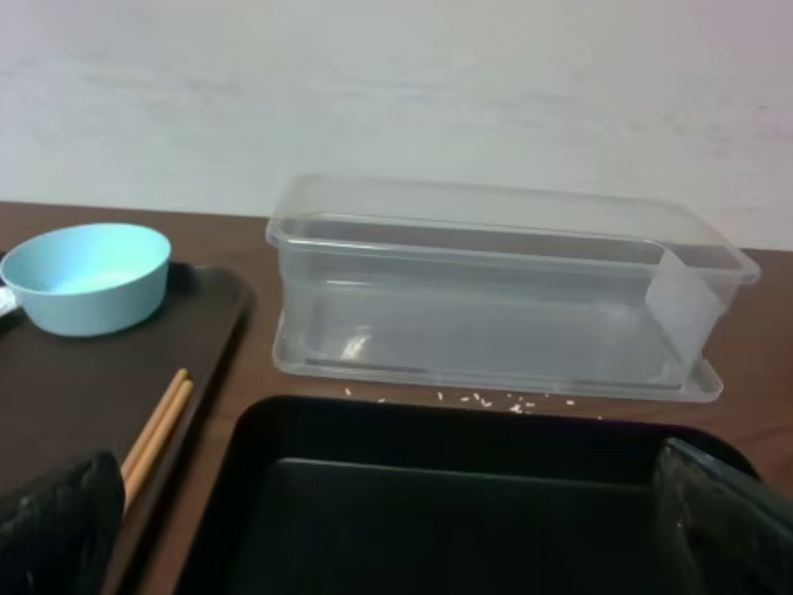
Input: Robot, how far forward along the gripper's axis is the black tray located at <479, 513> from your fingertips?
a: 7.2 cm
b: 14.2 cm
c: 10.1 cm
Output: b
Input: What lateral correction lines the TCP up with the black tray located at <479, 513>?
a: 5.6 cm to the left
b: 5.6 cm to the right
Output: b
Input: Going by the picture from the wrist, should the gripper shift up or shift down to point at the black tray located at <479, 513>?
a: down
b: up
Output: a
